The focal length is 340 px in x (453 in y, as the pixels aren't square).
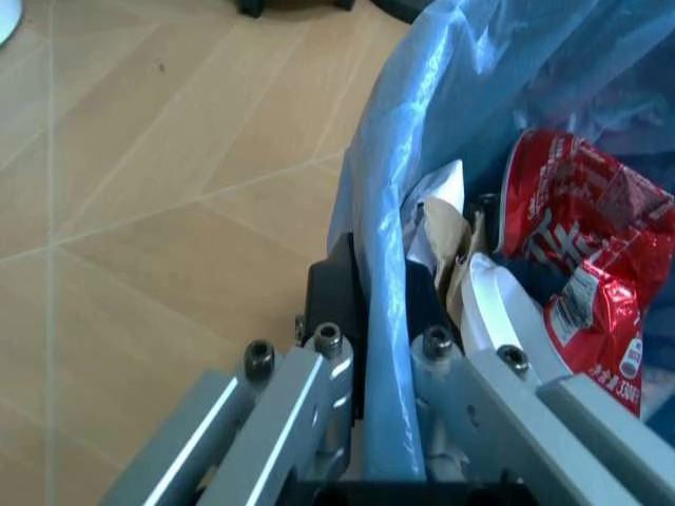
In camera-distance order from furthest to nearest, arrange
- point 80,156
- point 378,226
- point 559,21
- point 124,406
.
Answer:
1. point 80,156
2. point 124,406
3. point 559,21
4. point 378,226

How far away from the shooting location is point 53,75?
0.64m

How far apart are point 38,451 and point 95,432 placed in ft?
0.18

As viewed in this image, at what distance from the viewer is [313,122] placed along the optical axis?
0.66 m

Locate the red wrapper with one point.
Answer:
[585,265]

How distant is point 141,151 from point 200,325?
0.28m

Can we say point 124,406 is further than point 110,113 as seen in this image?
No

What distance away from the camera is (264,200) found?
562 mm

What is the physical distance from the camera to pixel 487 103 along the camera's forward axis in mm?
165

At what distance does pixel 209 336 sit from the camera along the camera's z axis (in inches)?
17.91

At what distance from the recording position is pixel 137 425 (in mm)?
401

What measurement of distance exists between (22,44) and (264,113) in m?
0.48

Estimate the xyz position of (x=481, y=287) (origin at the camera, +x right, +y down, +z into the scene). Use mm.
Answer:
(67, 11, 155)

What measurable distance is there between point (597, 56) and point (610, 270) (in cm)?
7.4

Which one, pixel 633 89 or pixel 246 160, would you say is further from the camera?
pixel 246 160

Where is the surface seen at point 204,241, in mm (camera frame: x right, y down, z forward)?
(-197, -15, 517)

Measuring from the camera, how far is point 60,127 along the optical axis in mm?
584

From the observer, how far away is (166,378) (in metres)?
0.43
